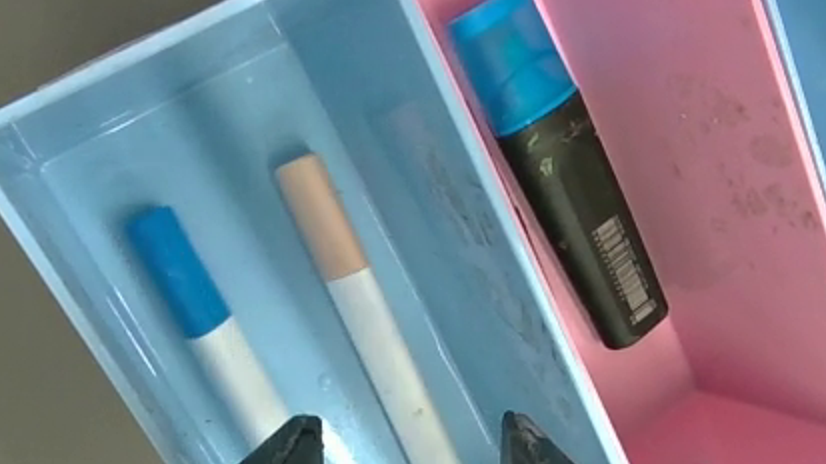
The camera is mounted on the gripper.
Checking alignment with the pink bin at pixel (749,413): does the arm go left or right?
right

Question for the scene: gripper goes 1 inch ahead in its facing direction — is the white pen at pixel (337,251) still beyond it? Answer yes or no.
yes

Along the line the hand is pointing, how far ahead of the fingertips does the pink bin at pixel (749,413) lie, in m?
0.051 meters

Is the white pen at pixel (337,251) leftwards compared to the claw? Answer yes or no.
yes

